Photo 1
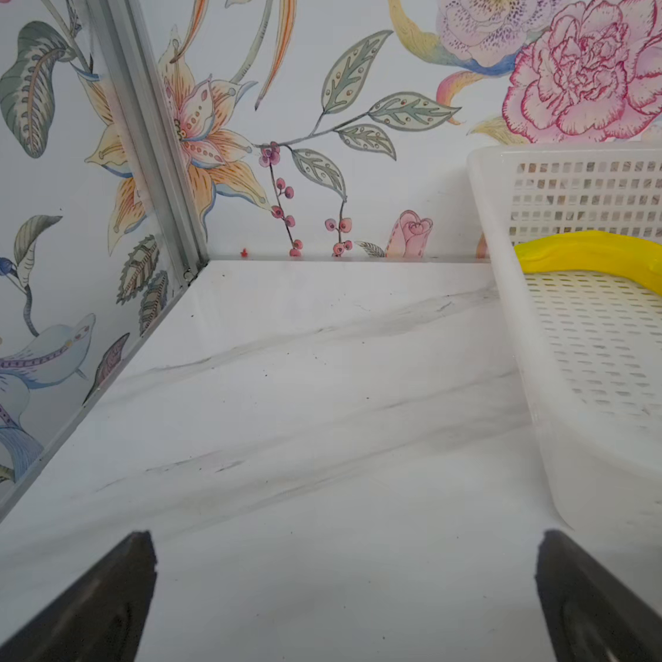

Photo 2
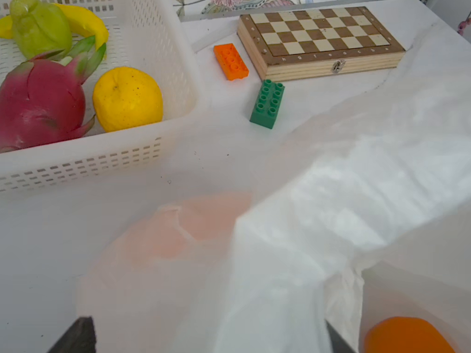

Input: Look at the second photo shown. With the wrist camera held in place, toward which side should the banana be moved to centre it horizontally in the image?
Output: right
